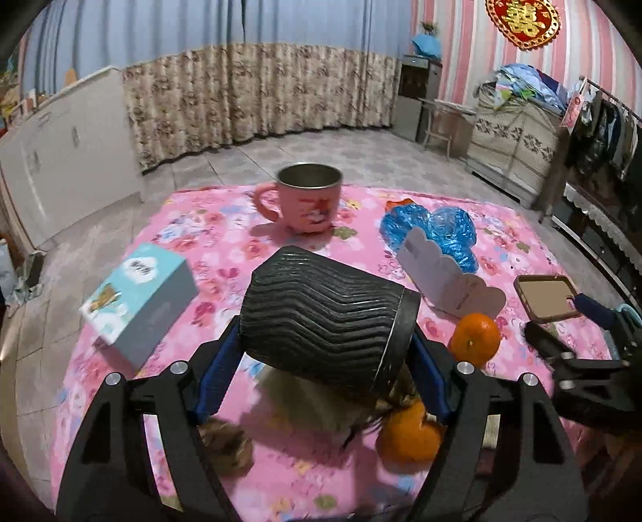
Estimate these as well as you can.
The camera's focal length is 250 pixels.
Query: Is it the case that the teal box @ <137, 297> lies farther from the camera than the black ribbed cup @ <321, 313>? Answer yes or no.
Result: Yes.
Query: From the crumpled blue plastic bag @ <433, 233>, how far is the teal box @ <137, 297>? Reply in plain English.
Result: Straight-line distance, the crumpled blue plastic bag @ <433, 233> to the teal box @ <137, 297>: 29.7 centimetres.
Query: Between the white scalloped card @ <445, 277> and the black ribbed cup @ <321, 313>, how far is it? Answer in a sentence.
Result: The Euclidean distance from the black ribbed cup @ <321, 313> to the white scalloped card @ <445, 277> measures 16.2 centimetres.
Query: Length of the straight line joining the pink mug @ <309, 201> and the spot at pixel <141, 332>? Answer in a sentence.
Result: Measured point to point, the pink mug @ <309, 201> and the spot at pixel <141, 332> are 20.9 centimetres apart.
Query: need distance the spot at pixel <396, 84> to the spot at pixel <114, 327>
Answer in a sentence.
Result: The Euclidean distance from the spot at pixel <396, 84> to the spot at pixel <114, 327> measures 310.8 centimetres.
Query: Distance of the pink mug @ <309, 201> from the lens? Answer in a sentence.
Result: The pink mug @ <309, 201> appears at a camera distance of 26.2 centimetres.
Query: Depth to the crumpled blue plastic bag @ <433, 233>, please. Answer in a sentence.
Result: The distance between the lens and the crumpled blue plastic bag @ <433, 233> is 25.3 centimetres.
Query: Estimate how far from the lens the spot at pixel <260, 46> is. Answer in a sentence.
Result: The camera is separated from the spot at pixel <260, 46> by 148.7 centimetres.
